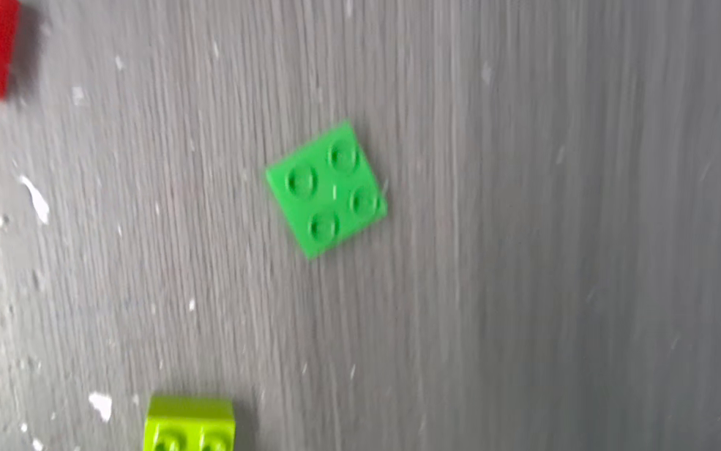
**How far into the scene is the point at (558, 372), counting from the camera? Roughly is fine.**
0.22 m.

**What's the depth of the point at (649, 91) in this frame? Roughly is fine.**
0.22 m.

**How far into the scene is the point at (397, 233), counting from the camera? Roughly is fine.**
0.19 m.

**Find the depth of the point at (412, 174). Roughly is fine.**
0.19 m.

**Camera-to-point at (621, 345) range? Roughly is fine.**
0.23 m.

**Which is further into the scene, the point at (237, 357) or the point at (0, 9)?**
The point at (237, 357).

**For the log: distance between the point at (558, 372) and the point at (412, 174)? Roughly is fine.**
0.10 m.

